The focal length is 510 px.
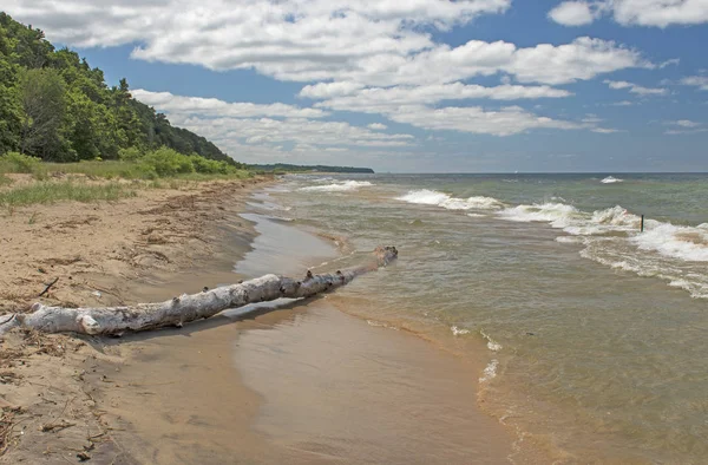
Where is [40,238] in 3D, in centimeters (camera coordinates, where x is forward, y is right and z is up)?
(930, -567, -12)

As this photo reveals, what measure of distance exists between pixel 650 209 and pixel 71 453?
32.1 metres

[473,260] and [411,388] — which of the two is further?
[473,260]

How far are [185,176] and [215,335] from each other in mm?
39410

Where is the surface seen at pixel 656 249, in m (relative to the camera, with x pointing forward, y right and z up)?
(14.88, 8.75, -0.49)

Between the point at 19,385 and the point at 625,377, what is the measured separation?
5891 mm

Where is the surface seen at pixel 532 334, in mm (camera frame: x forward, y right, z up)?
(7234, 2514, -1435)

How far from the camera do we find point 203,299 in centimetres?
693

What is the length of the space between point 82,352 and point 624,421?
5104mm

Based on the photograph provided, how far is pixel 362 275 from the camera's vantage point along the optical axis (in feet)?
38.1

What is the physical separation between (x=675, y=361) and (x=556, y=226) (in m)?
17.0

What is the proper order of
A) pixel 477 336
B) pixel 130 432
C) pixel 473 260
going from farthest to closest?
pixel 473 260 > pixel 477 336 > pixel 130 432

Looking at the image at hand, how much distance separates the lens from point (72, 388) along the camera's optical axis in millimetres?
3961

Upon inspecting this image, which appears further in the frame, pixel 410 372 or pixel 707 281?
pixel 707 281

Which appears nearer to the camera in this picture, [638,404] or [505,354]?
[638,404]

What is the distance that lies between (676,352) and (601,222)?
1786 cm

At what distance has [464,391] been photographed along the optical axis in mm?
5547

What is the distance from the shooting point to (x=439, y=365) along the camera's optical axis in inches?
249

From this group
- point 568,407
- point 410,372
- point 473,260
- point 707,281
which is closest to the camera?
point 568,407

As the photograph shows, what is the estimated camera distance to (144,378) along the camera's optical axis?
474cm

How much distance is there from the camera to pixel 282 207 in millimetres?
30641

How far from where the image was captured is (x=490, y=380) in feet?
19.1

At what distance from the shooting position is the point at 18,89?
38875 mm
